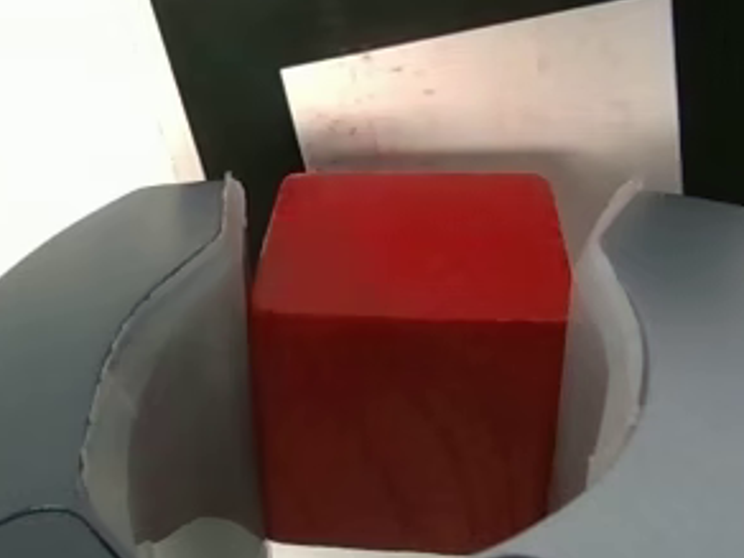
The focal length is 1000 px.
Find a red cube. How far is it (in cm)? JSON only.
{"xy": [411, 355], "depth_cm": 11.8}
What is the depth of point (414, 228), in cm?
13.4
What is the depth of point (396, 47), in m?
0.162
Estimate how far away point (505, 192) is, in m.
0.141
